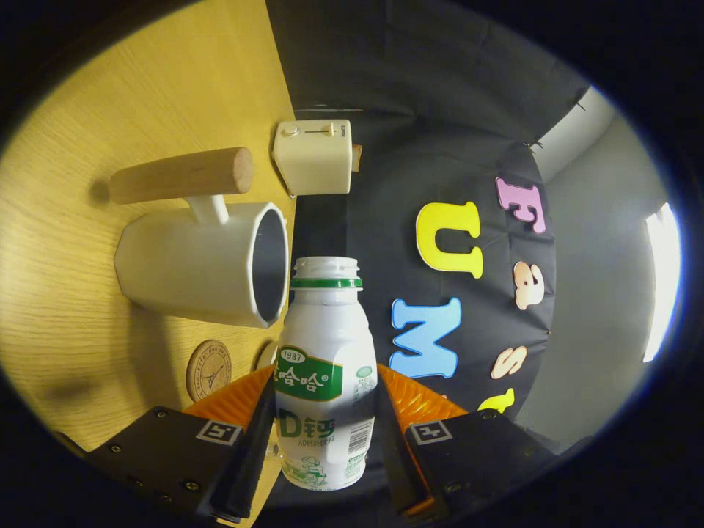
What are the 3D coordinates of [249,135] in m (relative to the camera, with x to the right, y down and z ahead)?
(-0.155, -0.239, 0.306)

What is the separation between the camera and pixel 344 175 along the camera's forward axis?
0.493 m

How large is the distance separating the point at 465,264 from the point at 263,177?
0.728 metres

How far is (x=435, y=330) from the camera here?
788 mm

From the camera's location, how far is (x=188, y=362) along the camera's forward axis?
16.4cm

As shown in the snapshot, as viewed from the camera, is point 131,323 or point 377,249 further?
point 377,249

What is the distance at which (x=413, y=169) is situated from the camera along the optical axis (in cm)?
80.9

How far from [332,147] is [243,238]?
38.3cm

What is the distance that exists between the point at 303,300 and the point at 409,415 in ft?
0.259

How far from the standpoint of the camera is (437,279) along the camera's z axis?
0.797 metres

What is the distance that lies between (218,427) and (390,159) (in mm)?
925

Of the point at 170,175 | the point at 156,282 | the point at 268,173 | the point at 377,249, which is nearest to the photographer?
the point at 170,175

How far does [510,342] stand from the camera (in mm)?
817

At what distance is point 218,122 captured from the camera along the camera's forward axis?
201 mm

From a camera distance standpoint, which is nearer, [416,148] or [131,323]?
[131,323]

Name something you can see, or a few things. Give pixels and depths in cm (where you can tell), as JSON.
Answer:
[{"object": "cup", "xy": [198, 264], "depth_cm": 9.6}, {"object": "desk", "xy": [73, 293]}, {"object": "coaster", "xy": [208, 369], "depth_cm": 18.9}, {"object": "toaster", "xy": [314, 155], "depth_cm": 41.3}, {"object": "bottle", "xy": [326, 374], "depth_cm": 9.5}]

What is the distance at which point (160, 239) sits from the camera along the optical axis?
98 mm

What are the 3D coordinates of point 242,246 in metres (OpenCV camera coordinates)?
(-0.048, -0.009, 0.098)
